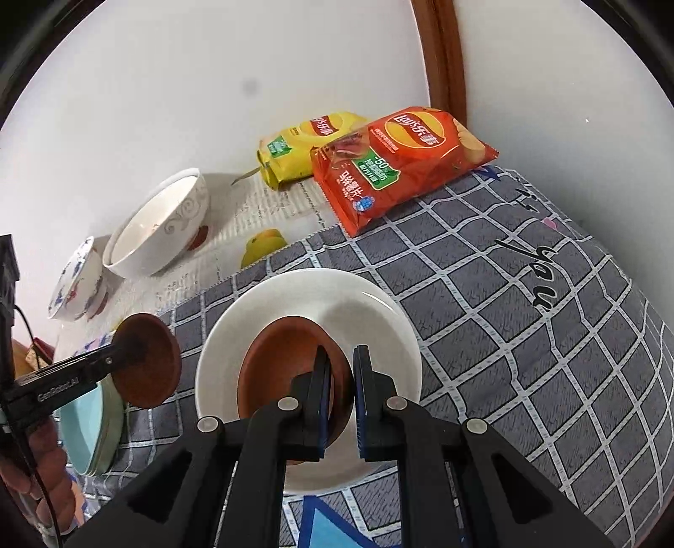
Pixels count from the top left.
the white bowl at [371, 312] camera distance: 14.3 centimetres
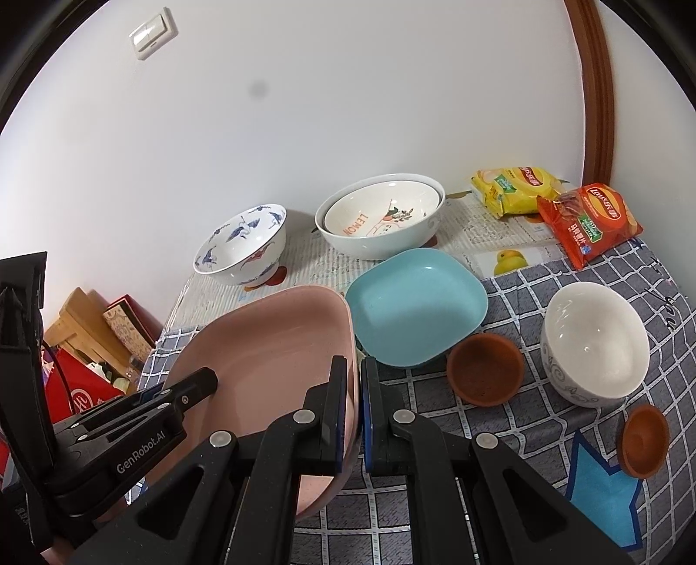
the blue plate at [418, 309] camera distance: 30.4 centimetres
